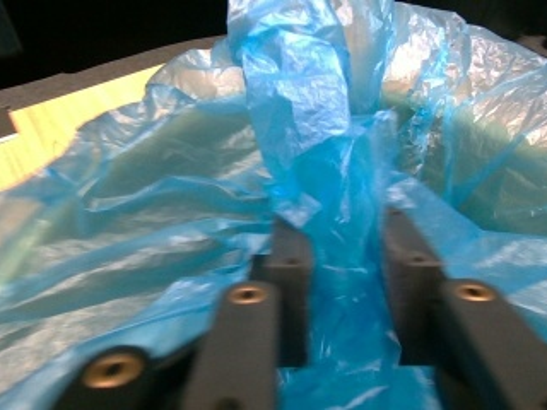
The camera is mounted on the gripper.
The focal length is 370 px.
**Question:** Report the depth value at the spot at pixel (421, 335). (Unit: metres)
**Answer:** 0.075

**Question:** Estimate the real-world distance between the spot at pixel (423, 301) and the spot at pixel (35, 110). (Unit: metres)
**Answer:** 0.463

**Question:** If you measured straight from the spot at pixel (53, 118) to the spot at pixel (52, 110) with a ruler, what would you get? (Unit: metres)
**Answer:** 0.015

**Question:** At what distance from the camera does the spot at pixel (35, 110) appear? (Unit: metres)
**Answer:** 0.419

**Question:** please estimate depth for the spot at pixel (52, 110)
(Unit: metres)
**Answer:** 0.420

